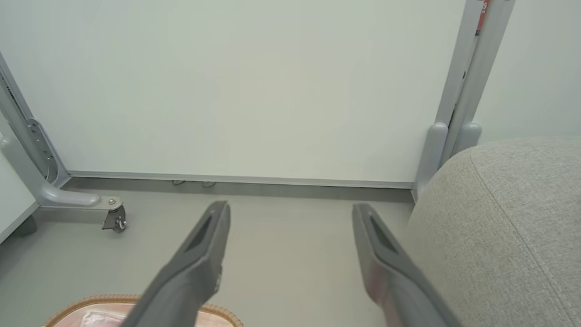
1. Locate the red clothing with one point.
This photo doesn't show any red clothing.
2. Find the seat. Give the pixel, then the depth in mm.
column 536, row 274, 249 millimeters
3. How far does the spot at pixel column 273, row 232 lie from the point of view of this shot? (in mm)
~731 millimeters
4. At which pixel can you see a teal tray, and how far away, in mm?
This photo doesn't show any teal tray.
